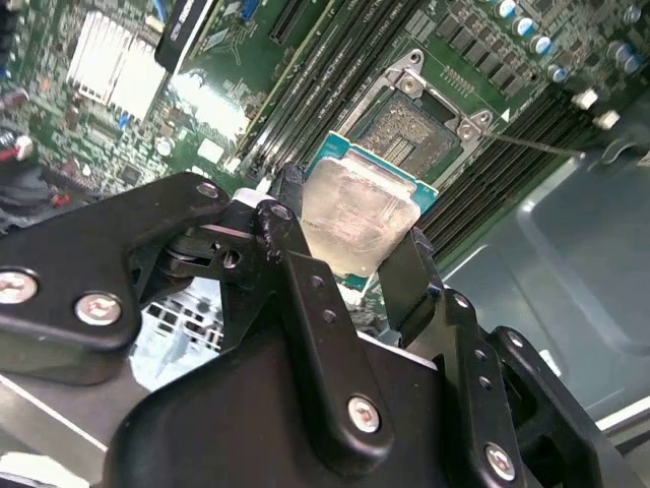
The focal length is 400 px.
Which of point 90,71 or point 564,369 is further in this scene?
point 90,71

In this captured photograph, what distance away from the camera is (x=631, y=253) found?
194 mm

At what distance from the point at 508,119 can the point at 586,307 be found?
0.377ft

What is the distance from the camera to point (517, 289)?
9.42 inches

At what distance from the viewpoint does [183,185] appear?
0.329 ft

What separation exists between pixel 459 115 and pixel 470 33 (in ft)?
0.14

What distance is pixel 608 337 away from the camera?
0.18 metres

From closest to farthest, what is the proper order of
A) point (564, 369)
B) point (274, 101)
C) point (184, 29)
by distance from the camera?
point (184, 29), point (564, 369), point (274, 101)

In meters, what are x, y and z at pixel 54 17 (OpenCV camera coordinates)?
(-0.142, -0.119, 0.211)

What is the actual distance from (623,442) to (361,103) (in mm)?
202

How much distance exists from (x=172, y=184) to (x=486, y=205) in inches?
8.97

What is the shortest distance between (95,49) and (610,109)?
0.28 m

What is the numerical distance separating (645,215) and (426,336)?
0.16 metres

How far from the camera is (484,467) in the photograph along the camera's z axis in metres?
0.06

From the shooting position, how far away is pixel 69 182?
0.858ft

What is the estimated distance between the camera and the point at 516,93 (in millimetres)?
230

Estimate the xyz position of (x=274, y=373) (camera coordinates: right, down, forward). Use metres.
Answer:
(-0.008, 0.023, 0.069)

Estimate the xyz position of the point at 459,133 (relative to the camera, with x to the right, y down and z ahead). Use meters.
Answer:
(0.081, -0.064, 0.239)

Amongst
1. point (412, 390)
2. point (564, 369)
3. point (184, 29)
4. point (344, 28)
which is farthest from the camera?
point (344, 28)

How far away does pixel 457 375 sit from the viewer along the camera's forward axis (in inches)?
3.32

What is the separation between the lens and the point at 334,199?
141 mm

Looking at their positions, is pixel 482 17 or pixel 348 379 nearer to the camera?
pixel 348 379

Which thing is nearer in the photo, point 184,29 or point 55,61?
point 184,29
